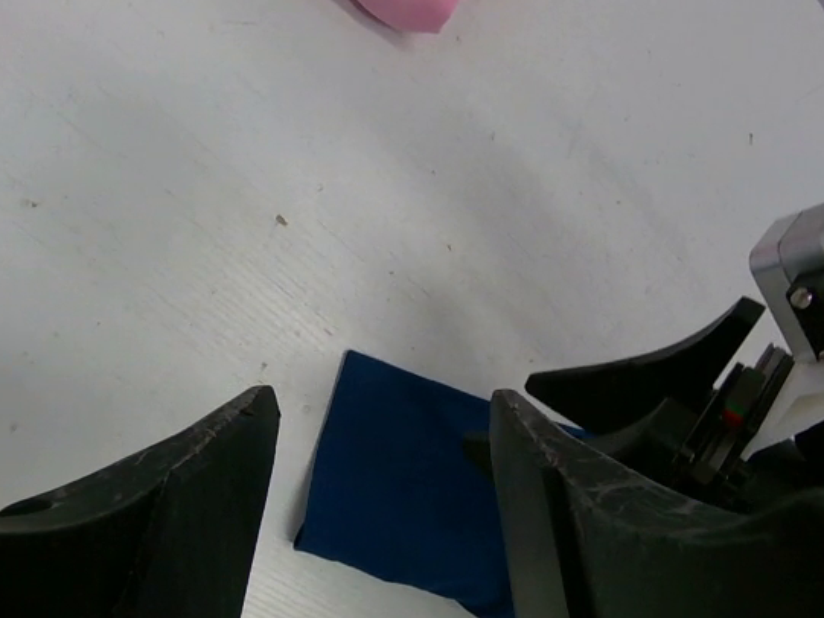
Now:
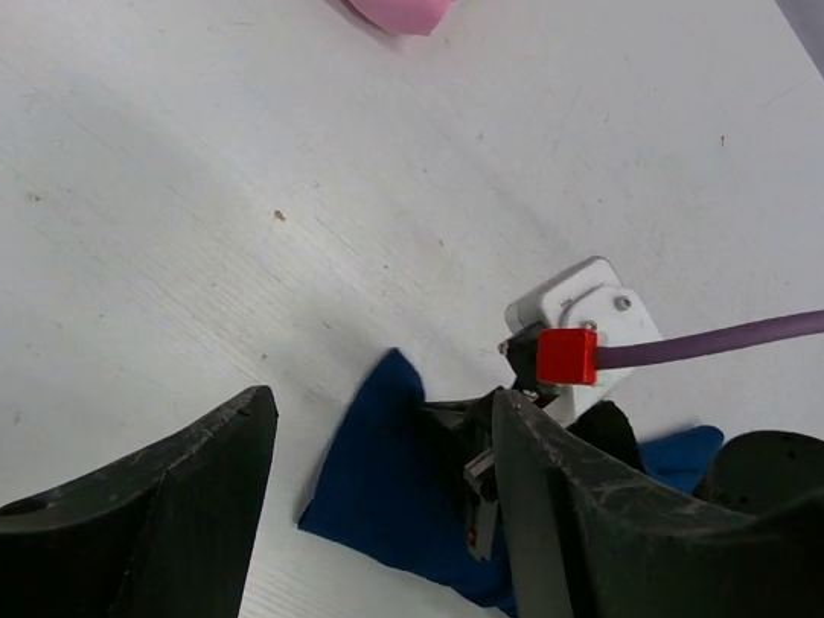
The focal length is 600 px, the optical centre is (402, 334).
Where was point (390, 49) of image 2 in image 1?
[398, 47]
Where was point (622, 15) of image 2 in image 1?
[644, 8]
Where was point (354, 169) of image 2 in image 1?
[359, 172]
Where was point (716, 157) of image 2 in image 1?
[743, 155]
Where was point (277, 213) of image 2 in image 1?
[279, 218]
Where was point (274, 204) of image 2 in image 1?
[276, 209]
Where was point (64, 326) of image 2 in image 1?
[61, 334]
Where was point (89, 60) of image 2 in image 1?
[87, 63]
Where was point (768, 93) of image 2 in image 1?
[801, 87]
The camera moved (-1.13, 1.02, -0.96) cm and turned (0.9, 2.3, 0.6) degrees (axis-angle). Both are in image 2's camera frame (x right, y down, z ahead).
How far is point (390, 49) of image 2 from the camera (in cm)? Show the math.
Match in image 1: (398, 47)
Lens distortion: small
Corrected for the turn = (398, 47) rotated by (-0.9, -2.3, -0.6) degrees = (371, 58)
Parallax in x = 371 - 390 = -19 px
Pixels from centre = 371 - 402 = -31 px
Depth = (focal length × move right - pixels from centre × move ahead) / parallax = (600 × (-1.13) - (-31) × (-0.96)) / (-19) = (-678 - 29.76) / (-19) = -707.76 / (-19) = 37.3 cm
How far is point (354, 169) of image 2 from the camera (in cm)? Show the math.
Match in image 1: (359, 172)
Lens distortion: small
Corrected for the turn = (359, 172) rotated by (-0.9, -2.3, -0.6) degrees = (333, 182)
Parallax in x = 333 - 354 = -21 px
Pixels from centre = 333 - 402 = -69 px
Depth = (focal length × move right - pixels from centre × move ahead) / parallax = (600 × (-1.13) - (-69) × (-0.96)) / (-21) = (-678 - 66.24) / (-21) = -744.24 / (-21) = 35.4 cm
